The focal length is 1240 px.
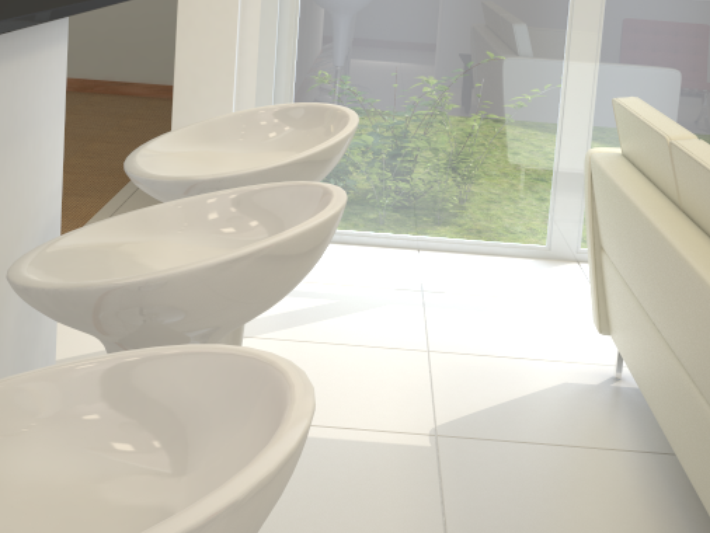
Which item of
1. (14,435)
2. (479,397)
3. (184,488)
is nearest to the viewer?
(184,488)

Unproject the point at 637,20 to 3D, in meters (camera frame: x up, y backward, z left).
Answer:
(1.04, -5.21, -1.20)

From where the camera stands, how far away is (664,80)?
527 centimetres

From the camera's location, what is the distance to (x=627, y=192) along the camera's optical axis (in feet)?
10.7

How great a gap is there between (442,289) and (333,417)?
1418 millimetres

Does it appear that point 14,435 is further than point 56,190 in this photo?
No

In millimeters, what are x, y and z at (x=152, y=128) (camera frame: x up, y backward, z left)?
(900, -8054, 1323)

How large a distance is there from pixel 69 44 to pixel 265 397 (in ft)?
28.7

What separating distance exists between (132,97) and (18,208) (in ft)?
24.0

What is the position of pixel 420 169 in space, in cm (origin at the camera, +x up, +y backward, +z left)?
(43, -540, -28)

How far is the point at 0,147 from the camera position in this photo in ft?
6.70

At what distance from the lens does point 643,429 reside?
367 cm

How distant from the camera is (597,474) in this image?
3349mm

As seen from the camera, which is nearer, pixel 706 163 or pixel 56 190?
pixel 56 190

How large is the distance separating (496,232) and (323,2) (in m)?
1.26

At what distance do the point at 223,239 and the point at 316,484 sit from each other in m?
1.47

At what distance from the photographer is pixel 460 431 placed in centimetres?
356

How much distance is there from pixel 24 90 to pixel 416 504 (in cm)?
149

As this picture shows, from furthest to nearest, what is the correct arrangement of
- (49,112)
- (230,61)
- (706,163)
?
(230,61) > (706,163) > (49,112)

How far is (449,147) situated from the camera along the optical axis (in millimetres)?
5374

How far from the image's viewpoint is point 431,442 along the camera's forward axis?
137 inches

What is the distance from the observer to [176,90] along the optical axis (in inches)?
204

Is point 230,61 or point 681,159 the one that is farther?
point 230,61
